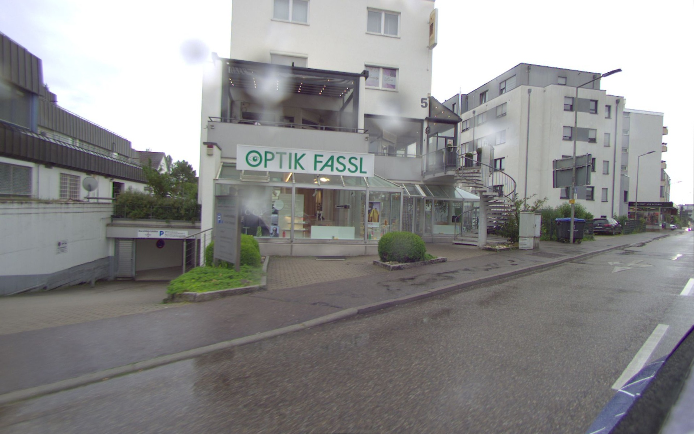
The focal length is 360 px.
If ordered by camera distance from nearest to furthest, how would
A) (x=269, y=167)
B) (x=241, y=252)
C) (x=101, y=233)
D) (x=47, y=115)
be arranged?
(x=241, y=252) → (x=269, y=167) → (x=101, y=233) → (x=47, y=115)

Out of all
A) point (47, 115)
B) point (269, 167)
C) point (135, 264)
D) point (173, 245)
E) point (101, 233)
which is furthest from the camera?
point (47, 115)

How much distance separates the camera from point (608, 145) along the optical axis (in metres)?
37.7

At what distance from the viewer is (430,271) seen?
8.99 m

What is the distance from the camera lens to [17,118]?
18.6 m

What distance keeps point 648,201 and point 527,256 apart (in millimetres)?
50699

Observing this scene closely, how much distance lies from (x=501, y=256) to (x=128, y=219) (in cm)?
1858

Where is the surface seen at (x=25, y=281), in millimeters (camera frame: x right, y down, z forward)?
(-11125, 2299, 12576)

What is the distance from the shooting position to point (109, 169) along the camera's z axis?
2858cm

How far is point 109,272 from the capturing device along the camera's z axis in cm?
1931

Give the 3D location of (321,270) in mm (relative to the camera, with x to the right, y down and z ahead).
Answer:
(-511, 1342, 8720)

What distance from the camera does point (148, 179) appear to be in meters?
21.0

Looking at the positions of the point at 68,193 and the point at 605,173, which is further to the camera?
the point at 605,173

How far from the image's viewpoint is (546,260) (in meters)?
11.5

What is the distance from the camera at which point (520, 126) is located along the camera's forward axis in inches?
1415

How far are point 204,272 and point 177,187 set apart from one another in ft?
60.7

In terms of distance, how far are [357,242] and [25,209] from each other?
11.7 m

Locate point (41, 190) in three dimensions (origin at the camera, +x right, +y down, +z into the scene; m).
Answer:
(-17.26, -1.22, 20.60)

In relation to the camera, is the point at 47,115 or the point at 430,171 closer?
the point at 430,171

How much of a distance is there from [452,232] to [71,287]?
1804cm

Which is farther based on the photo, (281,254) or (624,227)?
(624,227)

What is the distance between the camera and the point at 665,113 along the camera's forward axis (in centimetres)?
5801

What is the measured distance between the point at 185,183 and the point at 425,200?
15.8 meters
